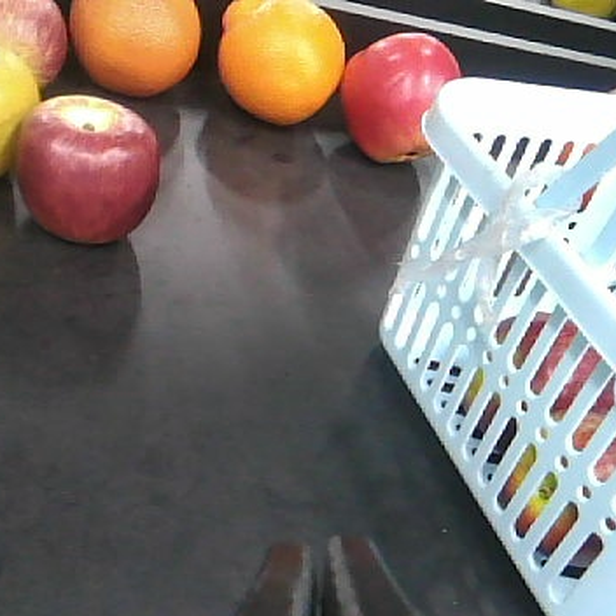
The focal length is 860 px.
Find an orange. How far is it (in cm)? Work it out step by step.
Position in the image: (137, 48)
Opposite edges: (74, 48), (198, 48)
Size in pixels = 198 - 74 = 124 px
Actual size ≈ 8.8 cm
Distance from the camera = focal length · actual size / size in pixels = 860 · 8.8 / 124 = 61.0 cm
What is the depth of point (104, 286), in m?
0.49
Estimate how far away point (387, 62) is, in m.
0.65
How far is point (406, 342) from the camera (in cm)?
47.4
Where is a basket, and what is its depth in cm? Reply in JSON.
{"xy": [576, 301], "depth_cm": 33.5}
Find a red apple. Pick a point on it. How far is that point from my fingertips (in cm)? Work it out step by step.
Where the fingertips would meet: pixel (324, 596), depth ≈ 12.0 cm
Red apple: pixel (86, 158), depth ≈ 46.6 cm
Ahead = object depth - fingertip depth = 46.6 - 12.0 = 34.6 cm
Right of the fingertips ≈ -12.6 cm
Down from the fingertips ≈ -14.9 cm
Distance = √(ahead² + right² + down²) = √(34.6² + (-12.6)² + (-14.9)²) = 39.7 cm
